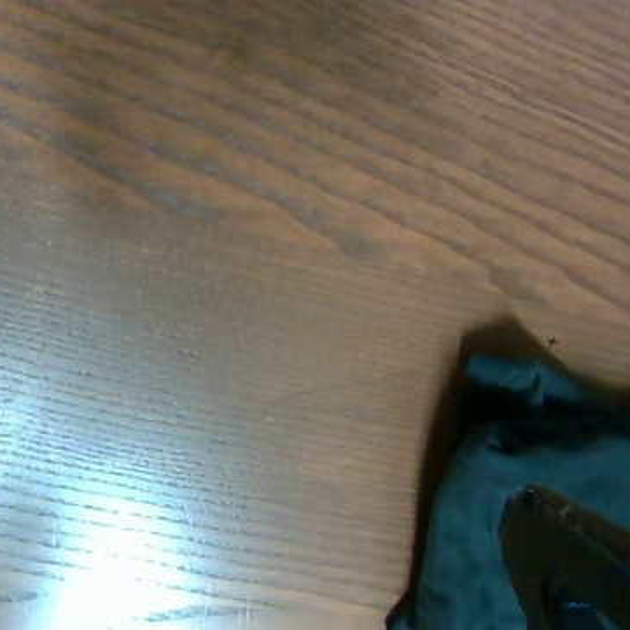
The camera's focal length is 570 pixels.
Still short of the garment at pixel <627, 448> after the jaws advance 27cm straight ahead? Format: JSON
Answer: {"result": false}
